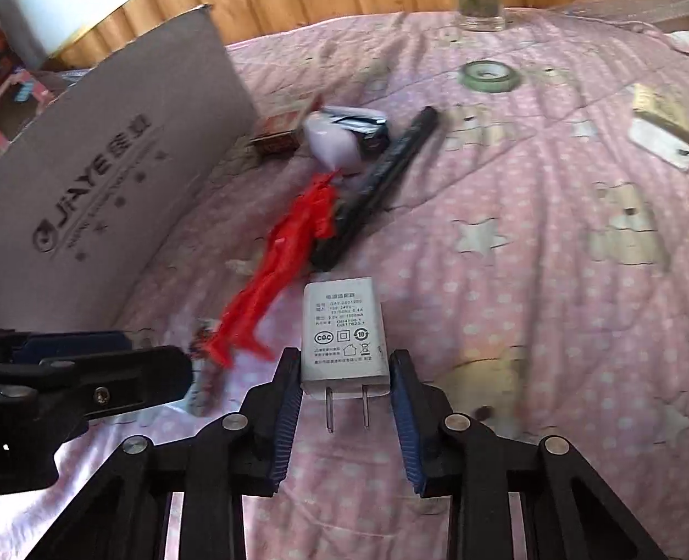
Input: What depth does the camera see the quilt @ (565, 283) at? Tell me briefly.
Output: Seen from the camera, the quilt @ (565, 283) lies at a depth of 12.6 centimetres.
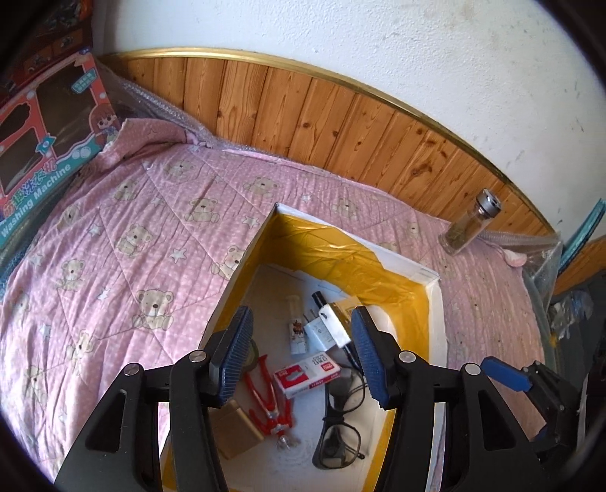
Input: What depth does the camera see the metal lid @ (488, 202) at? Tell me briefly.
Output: Seen from the camera, the metal lid @ (488, 202) lies at a depth of 38.4 centimetres.
